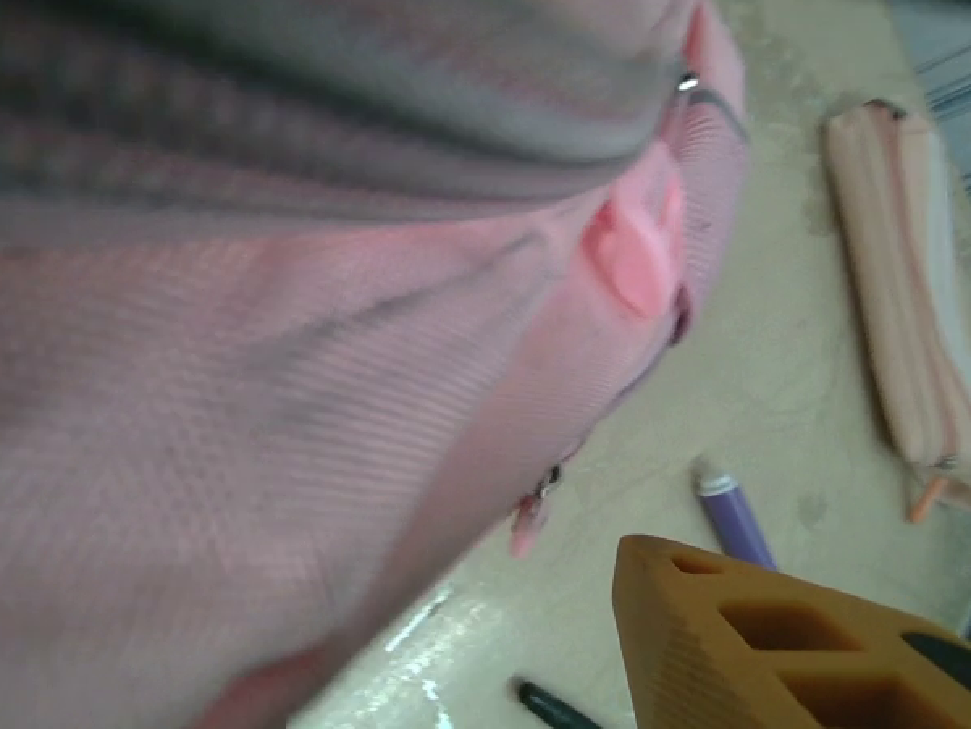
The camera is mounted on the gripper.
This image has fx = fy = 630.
1. Which direction and how far sideways to align the fingertips with the peach pencil case @ <899, 325>? Report lengths in mm.
Estimate: 240 mm to the right.
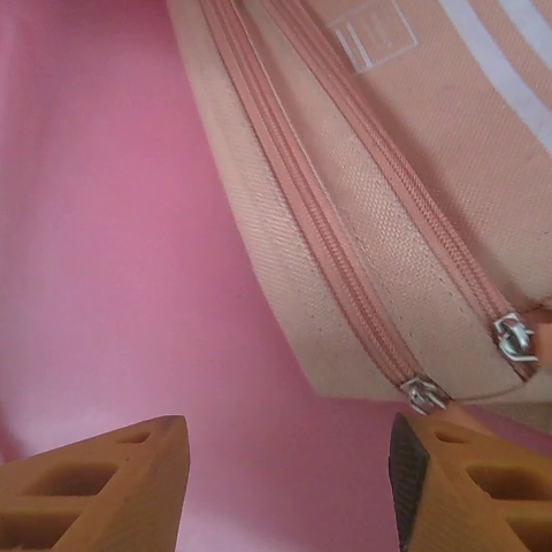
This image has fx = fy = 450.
2. Which direction and how far sideways to align the fingertips with the peach zip pouch @ <408, 219>? Report lengths in mm.
Estimate: 27 mm to the right.
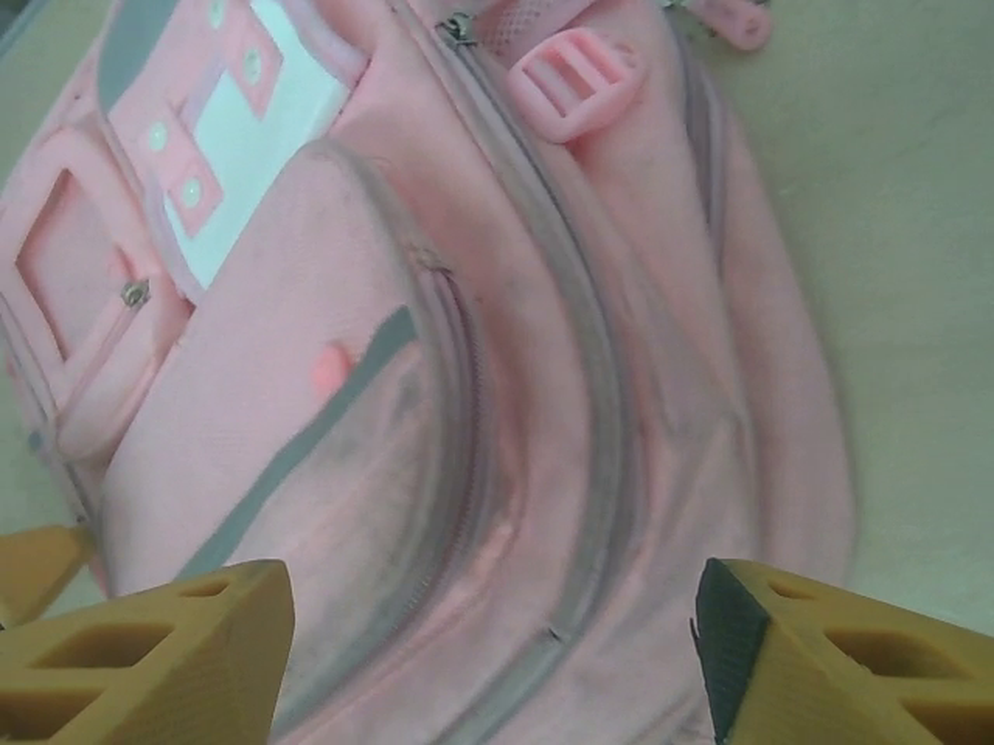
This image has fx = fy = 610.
3. Which direction and how far sideways to align the fingertips with the rounded plastic buckle @ <573, 79>? Report lengths in mm.
Estimate: 23 mm to the right.
